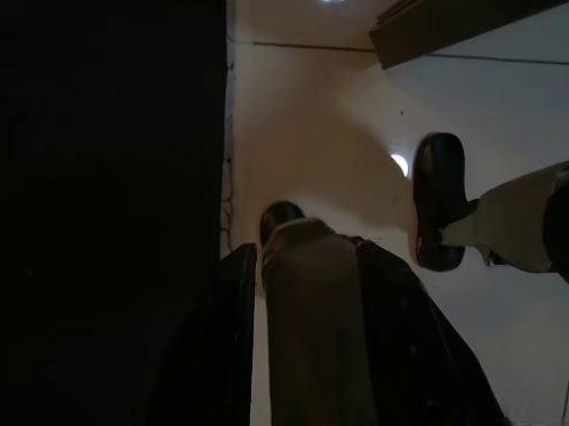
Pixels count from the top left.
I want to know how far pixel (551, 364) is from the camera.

Estimated at 0.719 m.

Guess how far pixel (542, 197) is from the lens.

Maybe 0.361 m.

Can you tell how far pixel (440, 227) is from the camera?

It's roughly 0.614 m from the lens.

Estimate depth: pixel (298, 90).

0.589 m, roughly.

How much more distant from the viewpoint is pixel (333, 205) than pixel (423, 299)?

Estimated 0.534 m.

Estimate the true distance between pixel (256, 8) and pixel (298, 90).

approx 0.110 m

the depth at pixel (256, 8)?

Its depth is about 0.562 m.

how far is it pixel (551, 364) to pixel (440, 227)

About 0.318 m apart.

